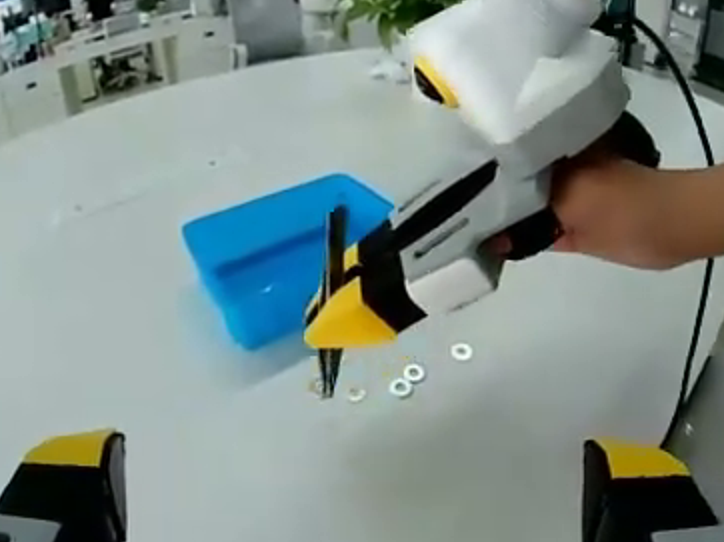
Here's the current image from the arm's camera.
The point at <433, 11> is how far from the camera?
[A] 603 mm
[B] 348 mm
[A]
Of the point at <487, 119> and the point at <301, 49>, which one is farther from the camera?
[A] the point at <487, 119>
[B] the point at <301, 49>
[B]
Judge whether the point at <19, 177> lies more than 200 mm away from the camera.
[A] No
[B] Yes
[B]
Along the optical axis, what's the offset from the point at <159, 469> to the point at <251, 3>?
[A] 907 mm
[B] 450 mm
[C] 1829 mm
[C]
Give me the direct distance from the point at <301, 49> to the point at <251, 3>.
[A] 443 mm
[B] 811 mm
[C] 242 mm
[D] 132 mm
[A]
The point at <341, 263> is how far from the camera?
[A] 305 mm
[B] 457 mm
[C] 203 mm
[C]
